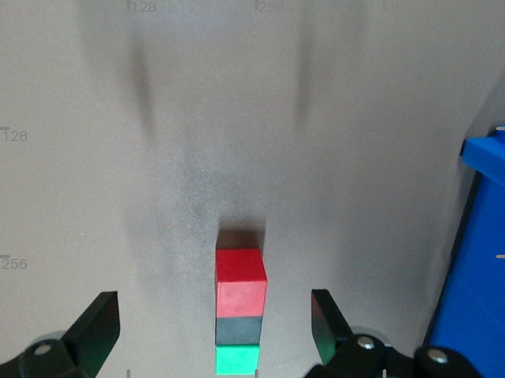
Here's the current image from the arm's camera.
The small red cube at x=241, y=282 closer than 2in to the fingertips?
No.
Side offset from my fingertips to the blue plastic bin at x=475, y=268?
Right by 7.5in.
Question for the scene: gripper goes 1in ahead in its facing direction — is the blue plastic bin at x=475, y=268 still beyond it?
Yes.
